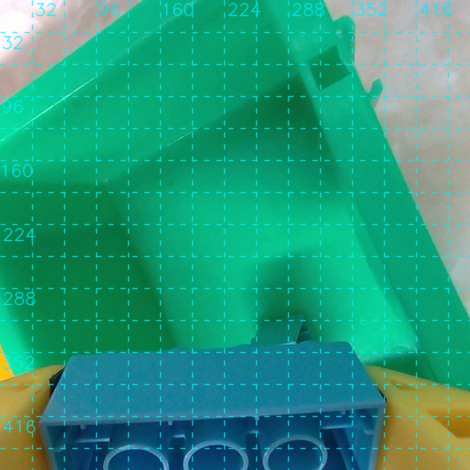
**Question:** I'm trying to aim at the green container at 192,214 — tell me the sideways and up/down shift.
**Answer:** 0.9 cm left; 0.7 cm up

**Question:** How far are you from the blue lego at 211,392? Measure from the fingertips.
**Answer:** approx. 2.6 cm

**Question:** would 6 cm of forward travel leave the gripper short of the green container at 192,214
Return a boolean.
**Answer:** true

